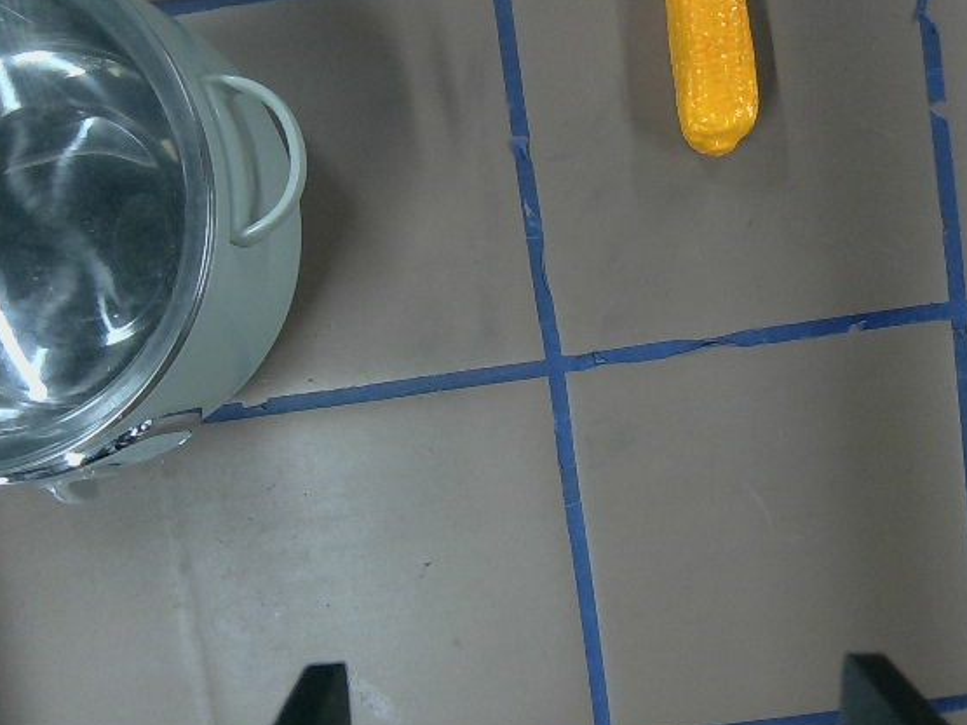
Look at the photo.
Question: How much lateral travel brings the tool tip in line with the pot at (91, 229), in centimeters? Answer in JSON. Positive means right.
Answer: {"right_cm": -22.5}

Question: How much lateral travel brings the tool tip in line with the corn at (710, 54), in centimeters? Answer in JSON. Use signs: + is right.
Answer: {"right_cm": 8.1}

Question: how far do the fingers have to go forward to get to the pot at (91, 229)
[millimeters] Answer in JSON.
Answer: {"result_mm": 240}

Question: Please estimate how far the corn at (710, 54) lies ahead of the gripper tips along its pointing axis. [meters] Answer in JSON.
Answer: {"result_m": 0.281}

